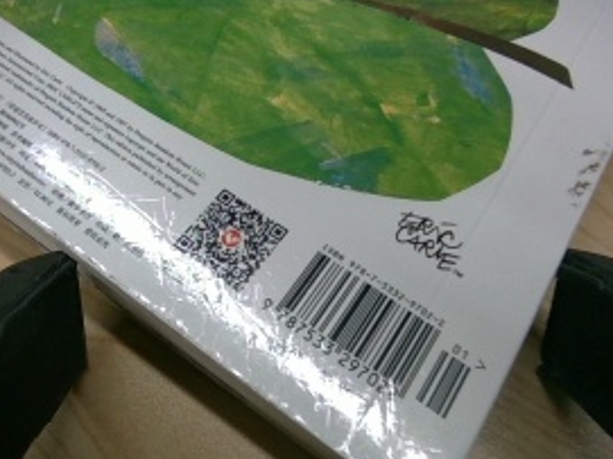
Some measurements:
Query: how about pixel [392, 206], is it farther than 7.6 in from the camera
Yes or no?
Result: no
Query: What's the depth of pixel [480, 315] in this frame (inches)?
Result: 3.0 in
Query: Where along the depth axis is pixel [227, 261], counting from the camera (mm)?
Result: 76 mm
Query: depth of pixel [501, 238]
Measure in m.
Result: 0.082 m
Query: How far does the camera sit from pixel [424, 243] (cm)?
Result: 8.1 cm
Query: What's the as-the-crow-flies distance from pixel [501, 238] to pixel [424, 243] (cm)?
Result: 1.3 cm
